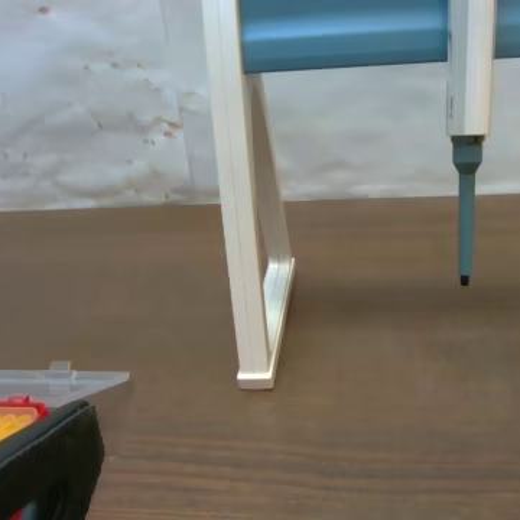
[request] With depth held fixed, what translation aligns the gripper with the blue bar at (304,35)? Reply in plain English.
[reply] Depth aside, aligning with the blue bar at (304,35) needs a move of 0.014 metres to the left and 0.060 metres up.
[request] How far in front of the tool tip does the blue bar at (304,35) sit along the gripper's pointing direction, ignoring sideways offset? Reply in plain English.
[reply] Looking down the gripper's axis, the fingertips are behind the blue bar at (304,35) by 0.235 metres.
